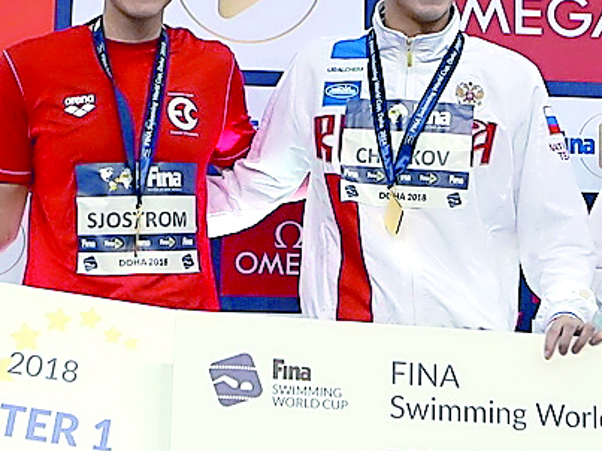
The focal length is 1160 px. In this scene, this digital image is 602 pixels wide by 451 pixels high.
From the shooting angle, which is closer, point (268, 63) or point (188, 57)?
point (188, 57)

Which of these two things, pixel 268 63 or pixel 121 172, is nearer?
pixel 121 172

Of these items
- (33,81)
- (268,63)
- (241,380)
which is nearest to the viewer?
(241,380)

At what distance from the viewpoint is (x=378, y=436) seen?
2.14 m

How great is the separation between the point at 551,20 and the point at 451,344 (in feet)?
4.79

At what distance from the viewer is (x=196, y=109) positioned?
98.2 inches

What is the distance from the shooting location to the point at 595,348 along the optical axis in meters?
2.28

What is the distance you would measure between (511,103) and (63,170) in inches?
37.5

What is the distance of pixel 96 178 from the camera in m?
2.42

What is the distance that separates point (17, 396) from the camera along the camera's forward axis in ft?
6.87

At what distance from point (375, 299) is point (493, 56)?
0.59 metres

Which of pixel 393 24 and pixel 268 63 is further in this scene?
pixel 268 63

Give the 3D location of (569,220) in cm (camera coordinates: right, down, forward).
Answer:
(56, -1, 249)

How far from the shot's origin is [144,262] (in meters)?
2.38

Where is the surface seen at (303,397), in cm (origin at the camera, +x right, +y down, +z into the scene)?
(0, 32, 212)

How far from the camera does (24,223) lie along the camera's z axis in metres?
3.07

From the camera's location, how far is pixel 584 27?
3380 millimetres

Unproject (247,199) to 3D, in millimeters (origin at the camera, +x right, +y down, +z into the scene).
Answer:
(-119, -56, 2545)

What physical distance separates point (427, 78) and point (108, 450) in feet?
3.39

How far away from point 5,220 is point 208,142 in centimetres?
49

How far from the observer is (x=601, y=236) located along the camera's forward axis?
2768 mm

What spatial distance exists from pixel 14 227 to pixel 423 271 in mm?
909

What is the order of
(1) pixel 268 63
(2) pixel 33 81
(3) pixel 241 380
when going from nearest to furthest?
(3) pixel 241 380, (2) pixel 33 81, (1) pixel 268 63
